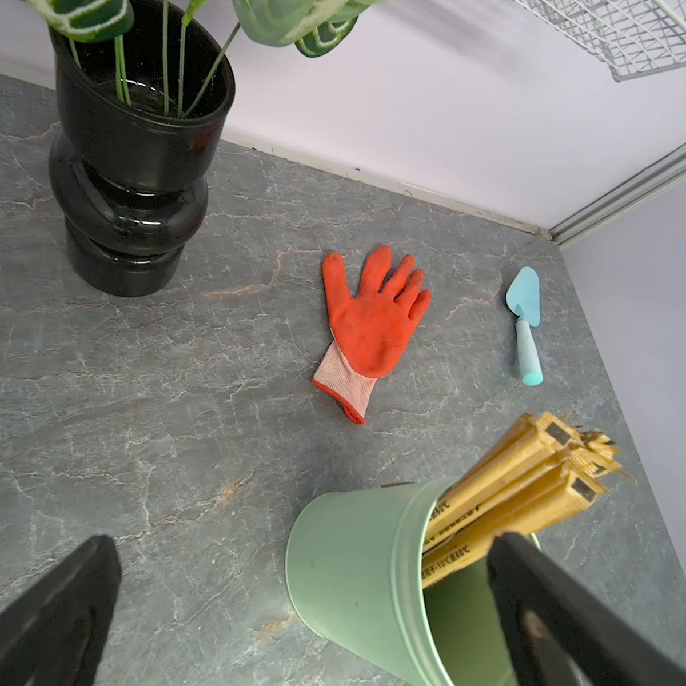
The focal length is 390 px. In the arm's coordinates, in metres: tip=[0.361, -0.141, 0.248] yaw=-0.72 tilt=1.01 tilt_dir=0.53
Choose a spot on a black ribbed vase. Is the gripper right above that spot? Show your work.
Black ribbed vase: pixel (129, 160)
Spot straight below the gripper: (152, 549)
Gap right in the picture ≈ -0.064 m
Gap up in the picture ≈ 0.177 m
Picture right, in the arm's axes = (cos(yaw), sin(yaw)) = (cos(-0.72), sin(-0.72)) = (0.752, -0.659)
Picture up, in the arm's axes = (-sin(yaw), cos(yaw)) = (0.659, 0.752)
Move = gap right · picture right + gap up · picture up = -0.064 · (0.752, -0.659) + 0.177 · (0.659, 0.752) = (0.069, 0.175) m
New position = tip + move = (0.361, -0.141) + (0.069, 0.175) = (0.430, 0.034) m
Distance to move = √(0.069² + 0.175²) = 0.188 m
Lined up (within 0.02 m)? 0.188 ≥ 0.02, so no
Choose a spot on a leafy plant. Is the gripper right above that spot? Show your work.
Leafy plant: pixel (312, 24)
Spot straight below the gripper: (152, 549)
Gap right in the picture ≈ 0.001 m
Gap up in the picture ≈ 0.198 m
Picture right, in the arm's axes = (cos(yaw), sin(yaw)) = (cos(-0.72), sin(-0.72)) = (0.752, -0.659)
Picture up, in the arm's axes = (-sin(yaw), cos(yaw)) = (0.659, 0.752)
Move = gap right · picture right + gap up · picture up = 0.001 · (0.752, -0.659) + 0.198 · (0.659, 0.752) = (0.131, 0.148) m
New position = tip + move = (0.361, -0.141) + (0.131, 0.148) = (0.492, 0.007) m
Distance to move = √(0.131² + 0.148²) = 0.198 m
Lined up (within 0.02 m)? 0.198 ≥ 0.02, so no
